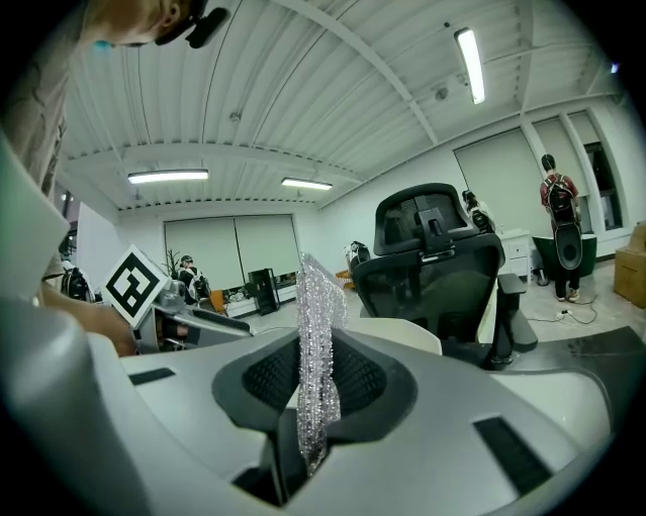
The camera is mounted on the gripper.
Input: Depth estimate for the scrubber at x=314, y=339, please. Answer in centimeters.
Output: Around 8.0 centimeters.
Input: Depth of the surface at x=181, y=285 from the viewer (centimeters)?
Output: Estimated at 16.7 centimeters.
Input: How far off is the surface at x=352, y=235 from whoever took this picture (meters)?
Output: It's about 4.214 meters away.
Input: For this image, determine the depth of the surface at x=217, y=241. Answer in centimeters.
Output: Looks like 329.5 centimeters.
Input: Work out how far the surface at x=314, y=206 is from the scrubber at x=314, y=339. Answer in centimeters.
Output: 507.5 centimeters or so.
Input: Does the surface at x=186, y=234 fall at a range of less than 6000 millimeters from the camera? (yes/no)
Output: Yes.
